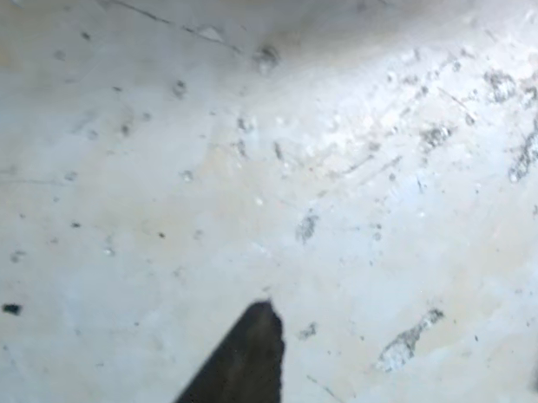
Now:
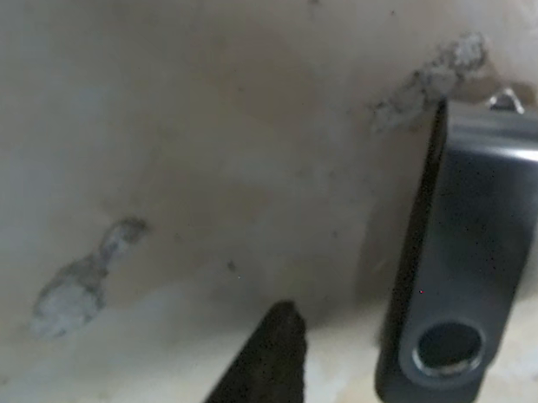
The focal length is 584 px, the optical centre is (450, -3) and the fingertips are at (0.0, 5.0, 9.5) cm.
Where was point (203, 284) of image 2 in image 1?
[461, 347]
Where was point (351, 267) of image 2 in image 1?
[534, 342]
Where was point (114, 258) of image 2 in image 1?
[423, 330]
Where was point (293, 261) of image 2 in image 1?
[506, 337]
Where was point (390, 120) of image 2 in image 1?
out of view
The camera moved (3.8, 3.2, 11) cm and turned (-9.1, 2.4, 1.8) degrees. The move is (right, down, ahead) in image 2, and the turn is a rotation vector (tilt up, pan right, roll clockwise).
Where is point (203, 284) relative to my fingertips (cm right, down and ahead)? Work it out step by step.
Same point in image 1: (461, 347)
Lens distortion: small
Corrected for the turn = (461, 347) rotated by (9.1, -2.4, -1.8) degrees = (445, 231)
Disparity in x = 445 - 203 = 242 px
Pixels from centre = 445 - 450 = -5 px
Depth = (focal length * move right - pixels from centre * move ahead) / disparity = (584 * 3.8 - (-5) * 11) / 242 = (2219.2 - (-55)) / 242 = 2274.2 / 242 = 9.4 cm
Right of the camera ≈ -4.0 cm
Down from the camera ≈ 4.4 cm
Offset = (right, down, depth) - fingertips = (-4.0, 4.4, 9.4) - (0.0, 5.0, 9.5) = (-4.0, -0.6, -0.1) cm
Is that point where the fingertips would close? maybe
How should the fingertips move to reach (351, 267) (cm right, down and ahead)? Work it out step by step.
Same point in image 1: (534, 342)
Lens distortion: small
Corrected for the turn = (534, 342) rotated by (9.1, -2.4, -1.8) degrees = (512, 223)
Disparity in x = 512 - 351 = 161 px
Pixels from centre = 512 - 450 = 62 px
Depth = (focal length * move right - pixels from centre * move ahead) / disparity = (584 * 3.8 - 62 * 11) / 161 = (2219.2 - 682) / 161 = 1537.2 / 161 = 9.5 cm
Right of the camera ≈ -1.6 cm
Down from the camera ≈ 4.2 cm
Offset = (right, down, depth) - fingertips = (-1.6, 4.2, 9.5) - (0.0, 5.0, 9.5) = (-1.6, -0.8, 0.0) cm
Is that point where the fingertips would close? yes
